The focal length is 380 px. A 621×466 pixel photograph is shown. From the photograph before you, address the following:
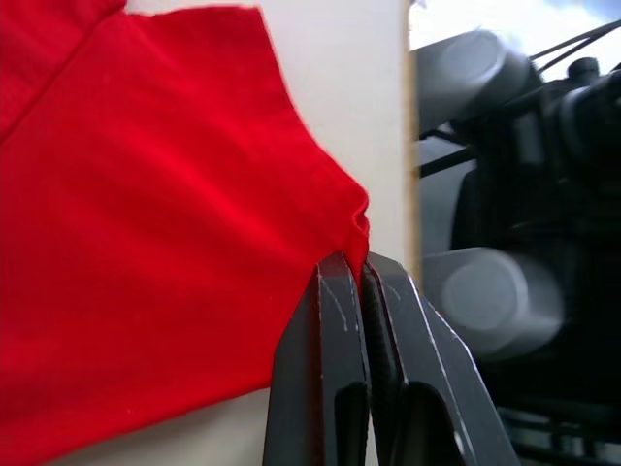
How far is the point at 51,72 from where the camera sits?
0.12 metres

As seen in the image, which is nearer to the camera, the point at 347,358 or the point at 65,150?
the point at 347,358

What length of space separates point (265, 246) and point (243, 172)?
0.093 ft

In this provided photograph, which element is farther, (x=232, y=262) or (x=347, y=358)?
(x=232, y=262)

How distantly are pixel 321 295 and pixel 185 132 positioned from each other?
85 mm

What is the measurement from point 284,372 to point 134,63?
4.79 inches

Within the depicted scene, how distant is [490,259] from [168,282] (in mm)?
285

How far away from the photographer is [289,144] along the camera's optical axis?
0.427ft

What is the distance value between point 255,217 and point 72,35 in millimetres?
93

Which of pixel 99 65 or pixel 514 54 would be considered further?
pixel 514 54

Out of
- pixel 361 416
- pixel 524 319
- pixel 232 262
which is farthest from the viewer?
pixel 524 319

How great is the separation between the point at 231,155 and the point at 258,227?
2.9 cm

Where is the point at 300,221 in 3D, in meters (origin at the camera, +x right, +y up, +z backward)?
(-0.003, 0.003, -0.116)

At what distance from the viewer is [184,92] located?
0.439 feet

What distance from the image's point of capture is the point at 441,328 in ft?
0.21

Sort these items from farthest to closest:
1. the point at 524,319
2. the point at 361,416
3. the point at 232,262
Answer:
the point at 524,319 → the point at 232,262 → the point at 361,416

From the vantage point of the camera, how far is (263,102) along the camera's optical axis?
0.14m

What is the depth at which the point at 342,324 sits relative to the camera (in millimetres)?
65

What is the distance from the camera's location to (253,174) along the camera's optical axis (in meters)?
0.12

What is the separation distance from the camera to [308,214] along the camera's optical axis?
0.12 metres

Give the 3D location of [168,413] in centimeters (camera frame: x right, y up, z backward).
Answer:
(-3.4, -4.3, -9.0)

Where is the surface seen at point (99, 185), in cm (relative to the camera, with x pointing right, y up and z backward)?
(-6.4, 1.4, -11.4)

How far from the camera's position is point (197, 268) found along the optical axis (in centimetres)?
10.7
